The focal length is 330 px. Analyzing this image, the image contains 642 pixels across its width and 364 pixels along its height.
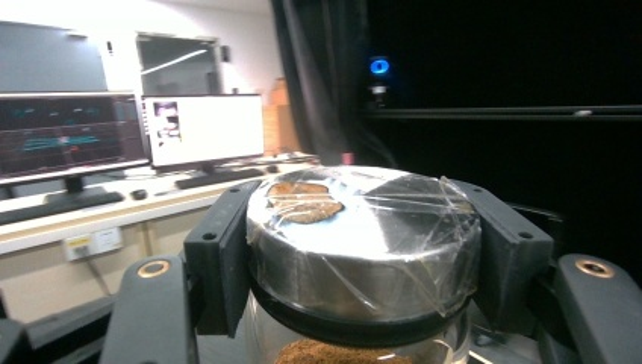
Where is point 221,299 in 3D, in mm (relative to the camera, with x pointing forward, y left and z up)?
(72, 22, -26)

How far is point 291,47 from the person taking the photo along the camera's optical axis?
1514 mm

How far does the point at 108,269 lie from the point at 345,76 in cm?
124.0

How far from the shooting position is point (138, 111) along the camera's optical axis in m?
1.553

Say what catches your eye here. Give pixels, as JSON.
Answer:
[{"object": "glass jar", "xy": [364, 251]}]

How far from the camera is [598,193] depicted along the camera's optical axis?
2.811 feet

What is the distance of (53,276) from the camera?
111.4cm

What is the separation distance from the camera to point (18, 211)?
1.239 metres

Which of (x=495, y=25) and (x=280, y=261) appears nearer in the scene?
(x=280, y=261)

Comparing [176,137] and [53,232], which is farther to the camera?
[176,137]

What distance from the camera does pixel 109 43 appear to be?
2.685 m

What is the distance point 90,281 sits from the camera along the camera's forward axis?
3.921 ft

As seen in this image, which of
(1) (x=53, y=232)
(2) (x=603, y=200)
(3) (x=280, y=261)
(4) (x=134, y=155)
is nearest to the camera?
(3) (x=280, y=261)

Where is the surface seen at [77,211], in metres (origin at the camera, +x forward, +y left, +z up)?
(1.247, 0.928, -0.110)

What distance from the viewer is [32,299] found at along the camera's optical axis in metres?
1.080

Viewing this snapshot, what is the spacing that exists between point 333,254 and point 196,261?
30 millimetres

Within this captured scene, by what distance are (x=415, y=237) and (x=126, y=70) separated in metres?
3.324

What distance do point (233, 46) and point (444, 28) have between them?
2615mm
